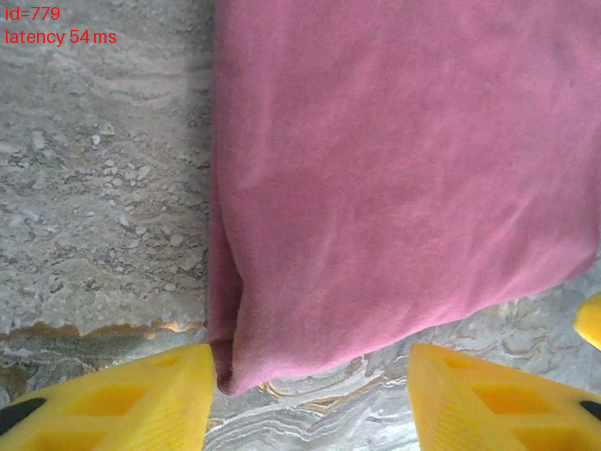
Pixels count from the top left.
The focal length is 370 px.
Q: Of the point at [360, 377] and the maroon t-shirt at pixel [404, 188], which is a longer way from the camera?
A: The point at [360, 377]
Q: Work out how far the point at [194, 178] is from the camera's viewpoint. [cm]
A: 9.9 cm
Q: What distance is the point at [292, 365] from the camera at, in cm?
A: 11.1 cm
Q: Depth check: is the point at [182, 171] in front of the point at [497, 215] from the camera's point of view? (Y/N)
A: Y
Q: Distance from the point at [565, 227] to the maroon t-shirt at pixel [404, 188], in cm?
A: 12.7 cm
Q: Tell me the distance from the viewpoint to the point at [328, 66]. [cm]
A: 10.6 cm
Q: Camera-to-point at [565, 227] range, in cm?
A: 19.5 cm
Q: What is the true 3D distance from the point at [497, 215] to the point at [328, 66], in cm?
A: 10.2 cm
